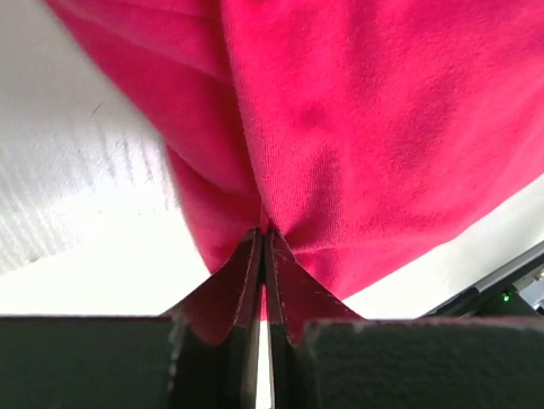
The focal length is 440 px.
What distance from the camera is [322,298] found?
0.09 metres

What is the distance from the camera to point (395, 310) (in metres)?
0.40

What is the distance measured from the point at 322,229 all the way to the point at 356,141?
0.03 metres

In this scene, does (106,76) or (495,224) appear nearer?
(106,76)

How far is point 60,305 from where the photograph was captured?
0.17m

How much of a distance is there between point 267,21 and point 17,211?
92mm

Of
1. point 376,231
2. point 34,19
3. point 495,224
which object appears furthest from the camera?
point 495,224

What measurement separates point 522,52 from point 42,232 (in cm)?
15.4

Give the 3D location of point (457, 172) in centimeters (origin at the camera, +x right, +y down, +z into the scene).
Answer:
(6.3, -1.1, 15.0)

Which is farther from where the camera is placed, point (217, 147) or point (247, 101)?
point (217, 147)

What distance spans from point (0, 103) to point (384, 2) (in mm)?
97

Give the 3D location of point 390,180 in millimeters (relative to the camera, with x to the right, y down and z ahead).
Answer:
(38, -8, 142)

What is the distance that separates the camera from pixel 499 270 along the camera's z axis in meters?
0.51

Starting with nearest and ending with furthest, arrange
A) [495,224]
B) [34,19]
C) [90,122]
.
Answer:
[34,19] < [90,122] < [495,224]

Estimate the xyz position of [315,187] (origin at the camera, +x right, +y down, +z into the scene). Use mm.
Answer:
(14, -5, 137)

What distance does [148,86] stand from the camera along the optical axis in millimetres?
117

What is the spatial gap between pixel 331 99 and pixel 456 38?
3.6 cm

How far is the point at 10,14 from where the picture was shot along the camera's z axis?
95mm

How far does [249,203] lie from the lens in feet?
0.50

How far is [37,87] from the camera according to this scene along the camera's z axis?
0.358 ft

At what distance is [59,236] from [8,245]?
0.049 feet

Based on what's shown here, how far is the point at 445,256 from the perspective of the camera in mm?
364
